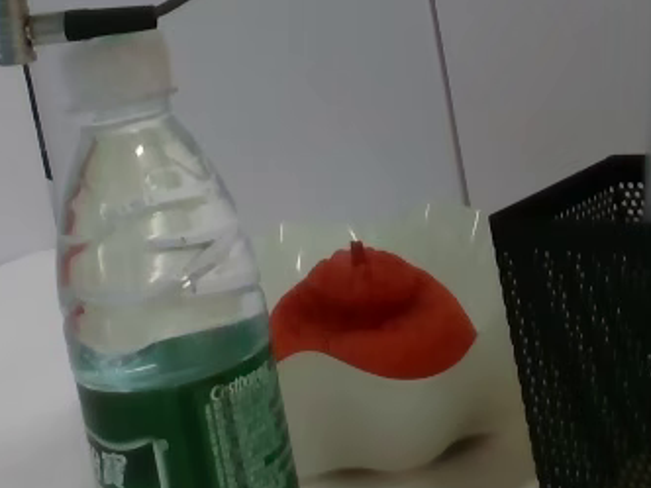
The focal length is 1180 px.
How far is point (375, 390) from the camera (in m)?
0.388
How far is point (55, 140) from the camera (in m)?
0.918
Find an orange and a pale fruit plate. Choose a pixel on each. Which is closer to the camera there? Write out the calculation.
Orange: at (373, 324), depth ≈ 45.1 cm
Pale fruit plate: at (412, 441), depth ≈ 40.6 cm
Comparison: 40.6 < 45.1
Answer: pale fruit plate
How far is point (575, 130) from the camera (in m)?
0.567
